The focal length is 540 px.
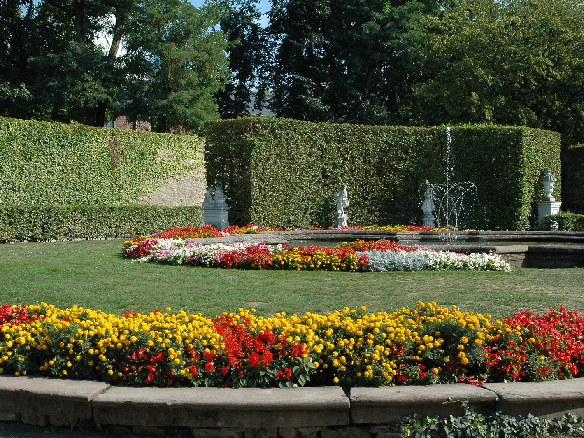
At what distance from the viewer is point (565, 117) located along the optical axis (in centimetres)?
2310

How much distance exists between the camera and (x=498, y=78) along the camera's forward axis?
23.4m

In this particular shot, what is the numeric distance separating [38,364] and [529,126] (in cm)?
2359

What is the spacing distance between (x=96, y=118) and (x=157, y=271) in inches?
792

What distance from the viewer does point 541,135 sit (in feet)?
61.7

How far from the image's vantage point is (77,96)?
2256cm

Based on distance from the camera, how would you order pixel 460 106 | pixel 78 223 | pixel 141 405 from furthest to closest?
pixel 460 106 > pixel 78 223 > pixel 141 405

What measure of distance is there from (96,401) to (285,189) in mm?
13792

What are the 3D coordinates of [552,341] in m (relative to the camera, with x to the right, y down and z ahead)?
(1.83, 0.86, 3.81)

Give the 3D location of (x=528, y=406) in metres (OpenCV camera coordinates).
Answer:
(1.43, 1.13, 3.28)

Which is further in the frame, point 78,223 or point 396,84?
point 396,84

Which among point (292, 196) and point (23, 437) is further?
point (292, 196)

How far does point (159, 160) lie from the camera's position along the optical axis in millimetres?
22276

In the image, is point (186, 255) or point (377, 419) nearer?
point (377, 419)

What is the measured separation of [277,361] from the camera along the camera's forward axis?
3530 millimetres

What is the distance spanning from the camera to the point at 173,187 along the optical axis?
76.4 feet

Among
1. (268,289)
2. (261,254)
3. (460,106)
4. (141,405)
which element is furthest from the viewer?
(460,106)

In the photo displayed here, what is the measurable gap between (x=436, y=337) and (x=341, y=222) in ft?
42.8

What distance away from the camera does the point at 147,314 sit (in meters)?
5.51

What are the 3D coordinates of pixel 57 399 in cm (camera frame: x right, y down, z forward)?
(-143, 110, 328)

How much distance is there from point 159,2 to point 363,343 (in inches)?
947

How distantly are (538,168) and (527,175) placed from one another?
3.07 feet

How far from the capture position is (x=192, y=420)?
321 cm
